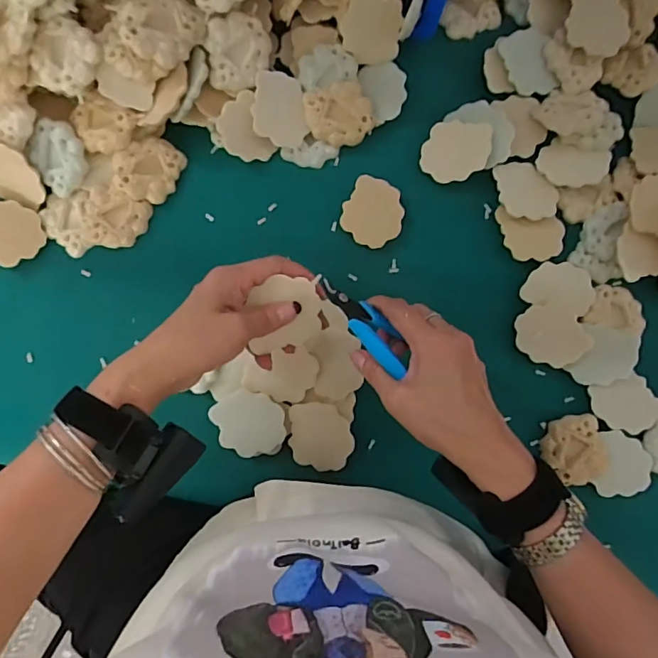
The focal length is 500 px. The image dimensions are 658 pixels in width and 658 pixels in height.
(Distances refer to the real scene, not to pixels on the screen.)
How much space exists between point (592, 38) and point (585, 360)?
29.5 centimetres

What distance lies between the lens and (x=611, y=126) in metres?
0.469

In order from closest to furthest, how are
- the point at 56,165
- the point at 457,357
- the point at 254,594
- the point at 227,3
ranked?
the point at 254,594, the point at 457,357, the point at 227,3, the point at 56,165

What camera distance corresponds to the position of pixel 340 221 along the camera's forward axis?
18.69 inches

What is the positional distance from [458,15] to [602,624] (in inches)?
20.39

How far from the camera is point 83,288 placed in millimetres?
469

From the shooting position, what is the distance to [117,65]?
42.2 cm

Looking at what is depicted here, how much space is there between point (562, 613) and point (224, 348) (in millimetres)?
271

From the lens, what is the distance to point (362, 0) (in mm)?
431

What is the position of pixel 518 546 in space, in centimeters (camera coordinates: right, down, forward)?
(11.9, 13.7, 31.1)

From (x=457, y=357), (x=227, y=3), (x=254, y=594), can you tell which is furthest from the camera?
(x=227, y=3)

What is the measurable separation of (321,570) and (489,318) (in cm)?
30.7

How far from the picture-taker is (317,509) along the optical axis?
372mm

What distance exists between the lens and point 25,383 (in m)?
0.463

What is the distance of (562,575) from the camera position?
309 millimetres

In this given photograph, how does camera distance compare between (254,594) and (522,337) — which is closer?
(254,594)

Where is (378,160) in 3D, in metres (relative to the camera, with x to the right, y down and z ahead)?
(0.048, -0.162, 0.476)

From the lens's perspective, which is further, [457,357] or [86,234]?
[86,234]

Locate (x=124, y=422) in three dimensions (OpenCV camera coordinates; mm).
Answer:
(-124, 57, 302)

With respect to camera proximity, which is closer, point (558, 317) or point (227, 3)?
point (227, 3)

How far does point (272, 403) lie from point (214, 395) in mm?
54

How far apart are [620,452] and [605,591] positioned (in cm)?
19.1

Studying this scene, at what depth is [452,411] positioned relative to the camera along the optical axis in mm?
316
